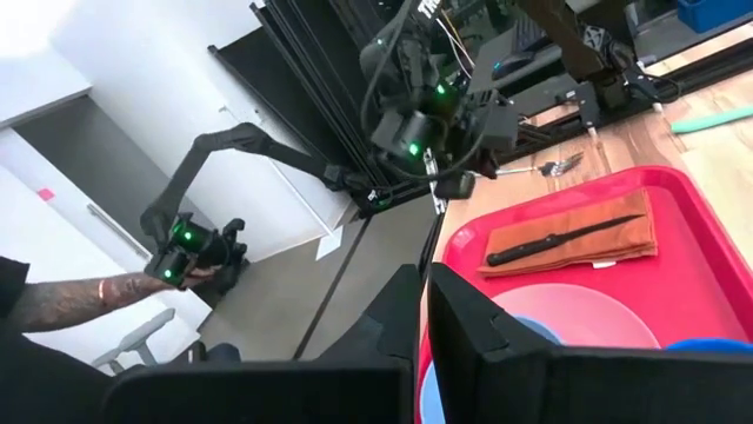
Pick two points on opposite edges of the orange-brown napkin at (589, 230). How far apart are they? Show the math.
Physical size ≈ 22.5 cm
Opposite edges: (487, 246), (651, 221)
Size in pixels = √((651 − 487)² + (246 − 221)²) = 166 px
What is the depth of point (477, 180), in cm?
84.1
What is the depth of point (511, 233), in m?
0.613
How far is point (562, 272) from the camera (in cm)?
49.8
